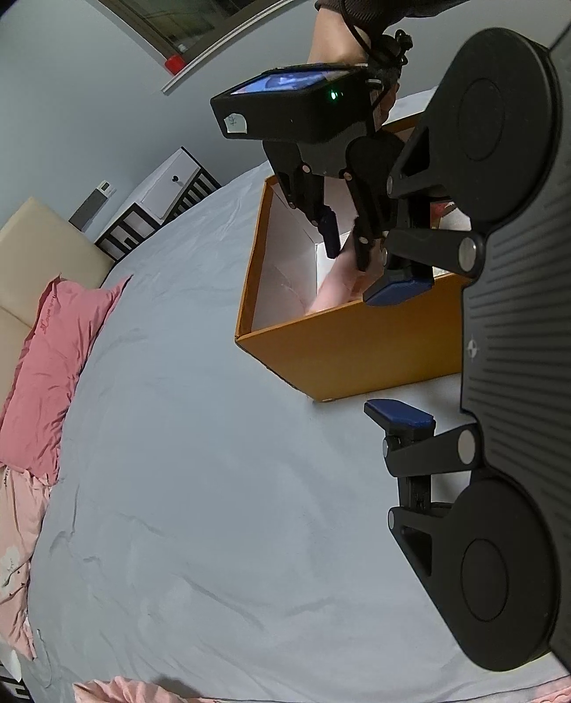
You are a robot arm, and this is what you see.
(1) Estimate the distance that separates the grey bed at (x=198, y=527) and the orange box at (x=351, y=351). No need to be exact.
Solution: 26cm.
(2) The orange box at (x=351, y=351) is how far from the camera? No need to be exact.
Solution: 22cm.
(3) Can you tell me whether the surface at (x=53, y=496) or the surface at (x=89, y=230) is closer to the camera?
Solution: The surface at (x=53, y=496).
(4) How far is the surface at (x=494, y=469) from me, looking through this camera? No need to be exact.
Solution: 5cm.
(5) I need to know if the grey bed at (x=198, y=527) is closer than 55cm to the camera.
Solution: Yes.
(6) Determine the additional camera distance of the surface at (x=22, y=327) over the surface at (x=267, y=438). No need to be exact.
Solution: 57cm.
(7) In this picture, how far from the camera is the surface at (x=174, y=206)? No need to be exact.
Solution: 119cm.
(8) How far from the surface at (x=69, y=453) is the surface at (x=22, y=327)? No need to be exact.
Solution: 62cm.
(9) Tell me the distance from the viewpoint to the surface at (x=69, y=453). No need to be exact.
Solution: 61cm.
